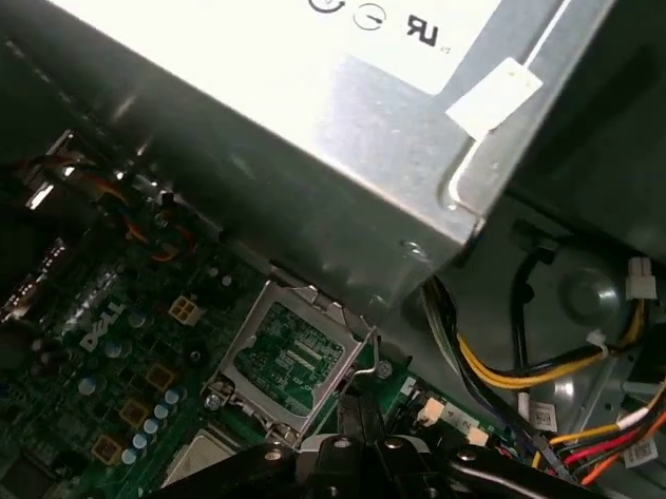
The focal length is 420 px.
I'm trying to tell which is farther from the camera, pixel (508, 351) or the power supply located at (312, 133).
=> pixel (508, 351)
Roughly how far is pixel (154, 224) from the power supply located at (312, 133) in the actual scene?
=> 0.169 m
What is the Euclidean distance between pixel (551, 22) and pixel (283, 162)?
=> 0.050 m
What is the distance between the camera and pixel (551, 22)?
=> 0.069 m
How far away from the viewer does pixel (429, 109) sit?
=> 0.065 m
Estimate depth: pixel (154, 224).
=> 0.209 m
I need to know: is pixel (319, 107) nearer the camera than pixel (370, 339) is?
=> yes
